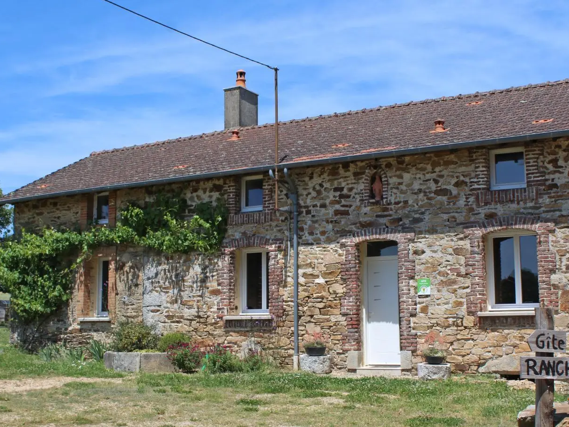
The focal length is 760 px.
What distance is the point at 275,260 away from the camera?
15.3 m

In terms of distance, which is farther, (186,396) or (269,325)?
(269,325)

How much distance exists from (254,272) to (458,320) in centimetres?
457

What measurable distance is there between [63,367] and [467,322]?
7.79 meters

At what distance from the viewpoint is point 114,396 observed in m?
11.0

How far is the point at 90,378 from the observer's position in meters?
13.5

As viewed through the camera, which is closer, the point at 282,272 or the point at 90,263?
the point at 282,272

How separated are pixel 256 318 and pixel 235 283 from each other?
1.00m

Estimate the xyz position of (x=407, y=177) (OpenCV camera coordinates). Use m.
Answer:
(2.29, -0.66, 14.10)

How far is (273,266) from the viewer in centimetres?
1530

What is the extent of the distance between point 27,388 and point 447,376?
697 centimetres

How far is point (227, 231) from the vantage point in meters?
15.9

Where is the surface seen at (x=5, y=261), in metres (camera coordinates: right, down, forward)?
(-6.85, 1.18, 18.59)

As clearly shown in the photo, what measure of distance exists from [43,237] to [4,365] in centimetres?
417

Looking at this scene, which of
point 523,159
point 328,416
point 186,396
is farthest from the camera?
point 523,159

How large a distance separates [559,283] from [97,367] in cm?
881

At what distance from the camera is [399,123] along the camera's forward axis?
1600cm

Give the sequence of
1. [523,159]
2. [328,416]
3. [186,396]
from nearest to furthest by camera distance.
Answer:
[328,416]
[186,396]
[523,159]

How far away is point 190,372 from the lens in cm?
1453

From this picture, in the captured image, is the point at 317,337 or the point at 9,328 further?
the point at 9,328

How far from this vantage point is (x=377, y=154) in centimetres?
1390

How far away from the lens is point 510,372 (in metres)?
12.8

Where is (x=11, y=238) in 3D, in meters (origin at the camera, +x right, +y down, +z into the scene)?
(-7.03, 0.65, 19.52)
